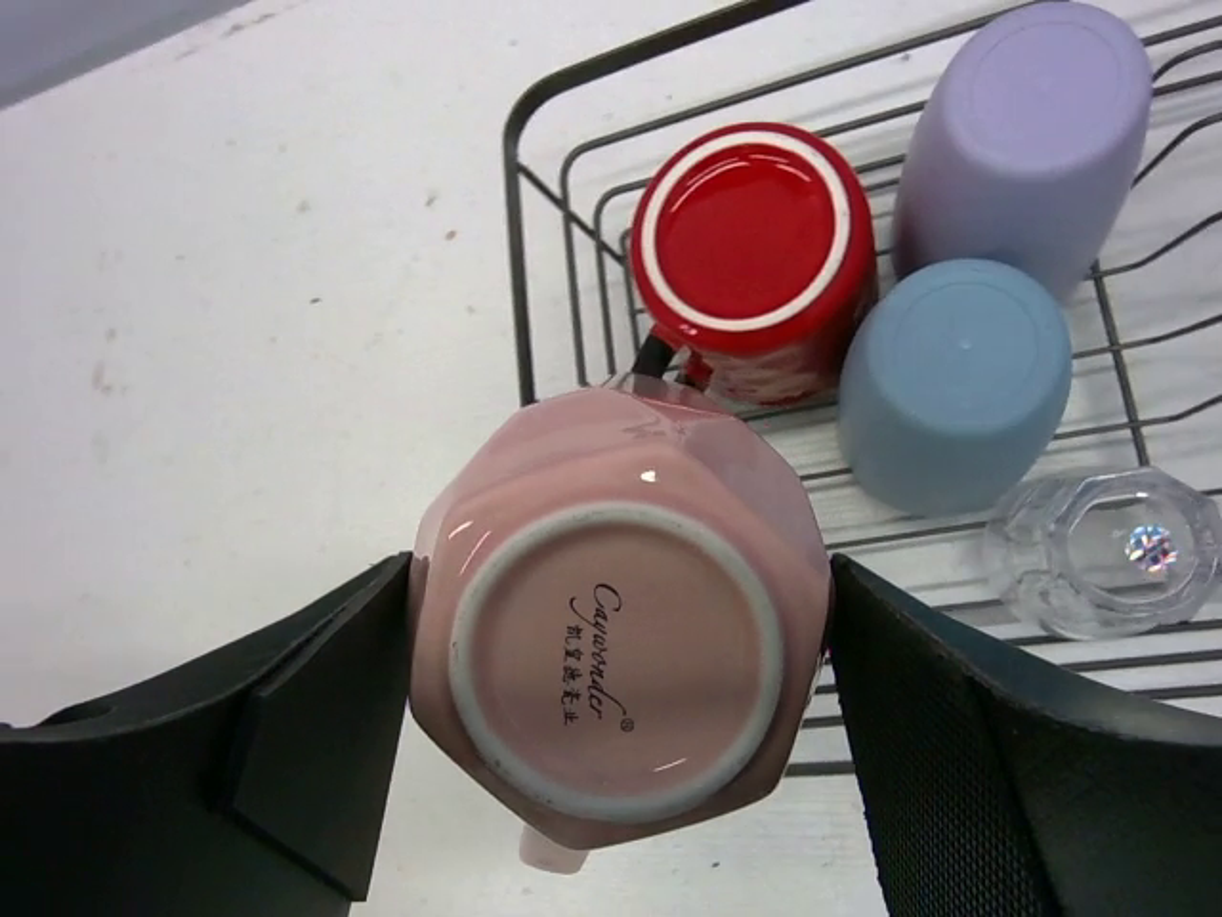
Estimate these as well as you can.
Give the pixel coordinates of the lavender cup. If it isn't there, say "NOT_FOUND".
(1030, 125)
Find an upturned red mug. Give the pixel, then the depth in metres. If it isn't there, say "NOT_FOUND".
(749, 230), 0.249m
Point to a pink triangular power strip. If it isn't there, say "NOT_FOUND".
NOT_FOUND
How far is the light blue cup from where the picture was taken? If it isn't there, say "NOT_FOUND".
The light blue cup sits about 0.204m away.
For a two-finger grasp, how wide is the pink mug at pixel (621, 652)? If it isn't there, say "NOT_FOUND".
0.066m wide.
